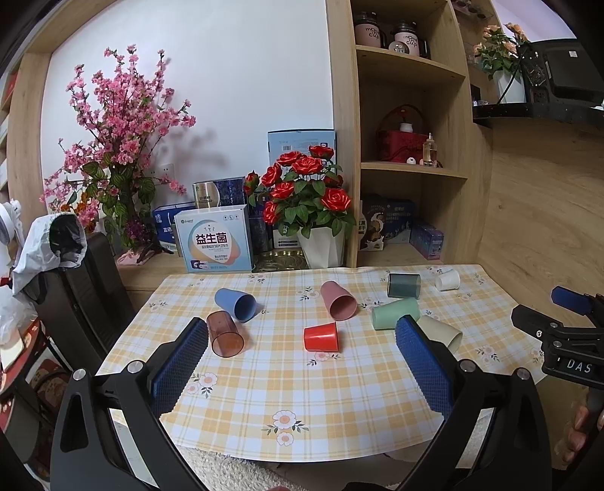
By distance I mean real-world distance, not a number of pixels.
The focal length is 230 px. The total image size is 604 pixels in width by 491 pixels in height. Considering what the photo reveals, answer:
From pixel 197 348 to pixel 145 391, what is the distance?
4.0 cm

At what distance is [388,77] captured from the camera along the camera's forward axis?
0.690 m

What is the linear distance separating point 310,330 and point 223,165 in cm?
85.1

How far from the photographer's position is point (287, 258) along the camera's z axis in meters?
0.941

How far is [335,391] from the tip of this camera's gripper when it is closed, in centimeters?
33.4

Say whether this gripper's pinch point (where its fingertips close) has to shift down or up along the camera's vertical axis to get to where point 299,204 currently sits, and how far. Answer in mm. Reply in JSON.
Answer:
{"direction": "up", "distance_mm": 164}

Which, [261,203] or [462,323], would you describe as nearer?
[462,323]

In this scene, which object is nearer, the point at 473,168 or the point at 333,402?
the point at 333,402

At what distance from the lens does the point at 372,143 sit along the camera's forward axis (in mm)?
914

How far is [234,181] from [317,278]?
48.1 cm

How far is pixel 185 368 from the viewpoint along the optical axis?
0.084 m

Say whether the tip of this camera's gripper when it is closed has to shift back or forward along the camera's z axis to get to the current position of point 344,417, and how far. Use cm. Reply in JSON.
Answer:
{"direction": "forward", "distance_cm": 18.6}

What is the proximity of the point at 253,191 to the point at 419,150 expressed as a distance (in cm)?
65.7

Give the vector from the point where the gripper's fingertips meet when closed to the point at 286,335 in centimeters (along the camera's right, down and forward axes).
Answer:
(-3.2, 16.2, 38.5)

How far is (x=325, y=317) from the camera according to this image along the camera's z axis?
22.57 inches

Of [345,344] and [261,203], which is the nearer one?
[345,344]

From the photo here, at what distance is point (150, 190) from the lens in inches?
36.61

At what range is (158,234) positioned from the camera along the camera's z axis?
39.57 inches

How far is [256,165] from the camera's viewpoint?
0.986 metres

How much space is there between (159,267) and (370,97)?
1.208 m

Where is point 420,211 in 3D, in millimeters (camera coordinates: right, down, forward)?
(584, -193, 1017)

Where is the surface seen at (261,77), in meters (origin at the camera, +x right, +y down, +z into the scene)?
(-0.173, -0.765, 0.810)

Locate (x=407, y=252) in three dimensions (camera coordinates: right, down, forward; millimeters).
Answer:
(474, 7, 951)

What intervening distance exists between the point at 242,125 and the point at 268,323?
0.837m

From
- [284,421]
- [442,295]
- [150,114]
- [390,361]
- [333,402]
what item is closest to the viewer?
[284,421]

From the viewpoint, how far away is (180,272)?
2.859 ft

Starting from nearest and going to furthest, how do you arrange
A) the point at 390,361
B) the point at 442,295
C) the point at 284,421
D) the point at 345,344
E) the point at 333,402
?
the point at 284,421 < the point at 333,402 < the point at 390,361 < the point at 345,344 < the point at 442,295
